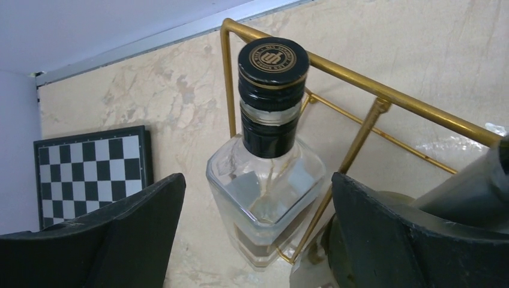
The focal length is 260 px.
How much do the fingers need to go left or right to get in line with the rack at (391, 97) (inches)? 2.1 right
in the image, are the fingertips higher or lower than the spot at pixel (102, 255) higher
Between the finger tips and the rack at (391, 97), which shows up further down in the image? the finger tips
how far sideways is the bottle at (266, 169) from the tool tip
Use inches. 0.2 right
